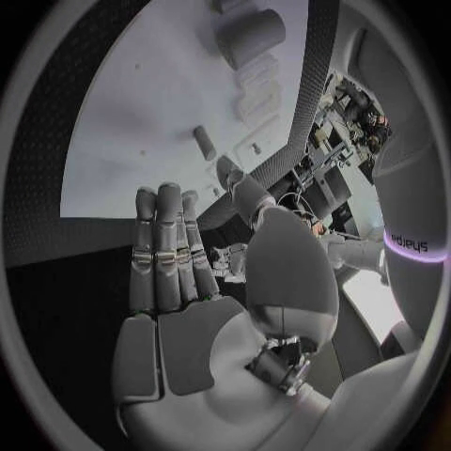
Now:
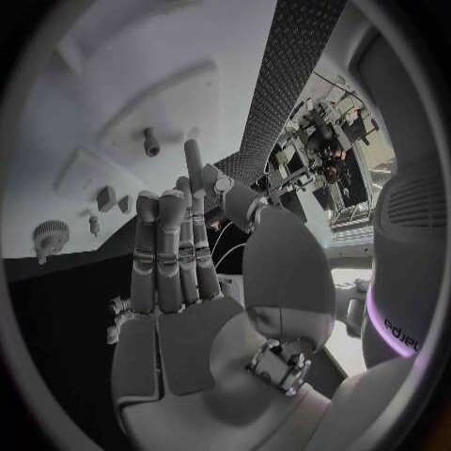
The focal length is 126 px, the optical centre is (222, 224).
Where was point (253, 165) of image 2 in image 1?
[296, 148]
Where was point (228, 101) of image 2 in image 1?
[282, 122]
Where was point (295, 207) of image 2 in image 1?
[340, 183]
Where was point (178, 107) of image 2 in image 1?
[263, 131]
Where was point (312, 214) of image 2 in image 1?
[357, 190]
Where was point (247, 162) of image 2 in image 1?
[292, 146]
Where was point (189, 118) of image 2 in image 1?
[266, 134]
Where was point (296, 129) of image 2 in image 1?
[331, 102]
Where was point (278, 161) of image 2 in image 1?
[318, 139]
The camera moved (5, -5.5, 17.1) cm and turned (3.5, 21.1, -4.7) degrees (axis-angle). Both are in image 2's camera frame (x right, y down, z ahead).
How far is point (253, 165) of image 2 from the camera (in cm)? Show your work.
Same point in image 1: (296, 148)
Lens distortion: too large to triangulate
Estimated depth ≈ 37.7 cm
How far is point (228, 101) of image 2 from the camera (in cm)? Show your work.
Same point in image 1: (282, 122)
Lens distortion: too large to triangulate
Estimated depth ≈ 11.7 cm
